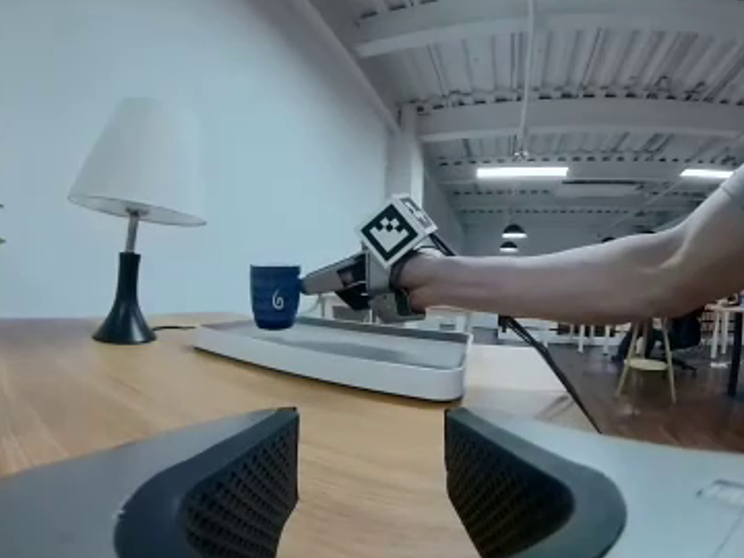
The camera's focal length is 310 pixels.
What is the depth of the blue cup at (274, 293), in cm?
45.0
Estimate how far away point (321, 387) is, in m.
0.320
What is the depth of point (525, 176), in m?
4.158
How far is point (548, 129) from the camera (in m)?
2.903
